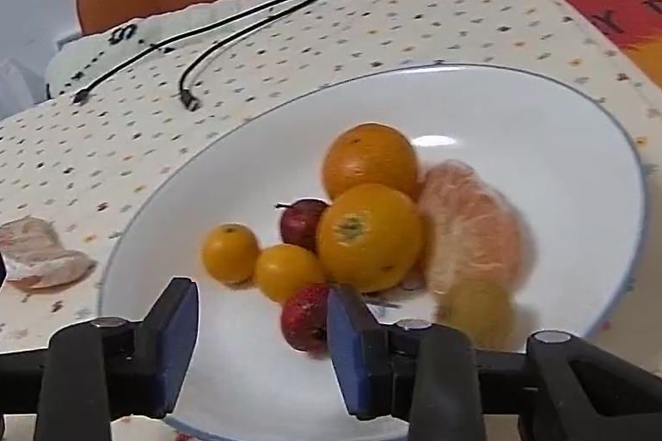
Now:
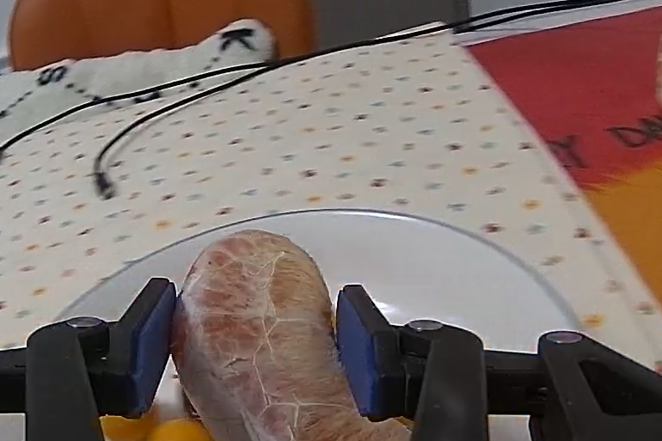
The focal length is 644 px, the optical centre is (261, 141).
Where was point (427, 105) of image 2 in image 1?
[477, 0]
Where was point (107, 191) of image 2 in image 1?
[192, 104]
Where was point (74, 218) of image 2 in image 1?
[164, 130]
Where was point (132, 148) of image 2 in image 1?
[211, 69]
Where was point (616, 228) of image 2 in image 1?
[653, 74]
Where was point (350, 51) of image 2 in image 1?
out of view
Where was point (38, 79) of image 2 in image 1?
[109, 39]
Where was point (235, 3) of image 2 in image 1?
out of view
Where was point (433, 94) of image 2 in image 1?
out of view
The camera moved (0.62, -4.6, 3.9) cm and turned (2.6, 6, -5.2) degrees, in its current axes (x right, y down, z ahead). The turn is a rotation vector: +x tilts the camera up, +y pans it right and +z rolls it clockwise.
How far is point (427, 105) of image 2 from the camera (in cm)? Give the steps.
Same point in image 1: (477, 0)
Lens distortion: too large to triangulate
Estimated depth ≈ 42.7 cm
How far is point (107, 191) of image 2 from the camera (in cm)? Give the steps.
Same point in image 1: (192, 104)
Lens distortion: small
With the camera's turn undone = (192, 104) rotated by (-2.6, -6, 5.2) degrees = (125, 124)
Disparity in y = 124 − 191 = -67 px
Pixels from centre = 124 − 141 = -17 px
Depth = (focal length × move down − pixels from centre × move ahead) ÷ disparity = (644 × (-4.6) − (-17) × 3.9) ÷ (-67) = (-2962.4 − (-66.3)) ÷ (-67) = -2896.1 ÷ (-67) = 43.2 cm
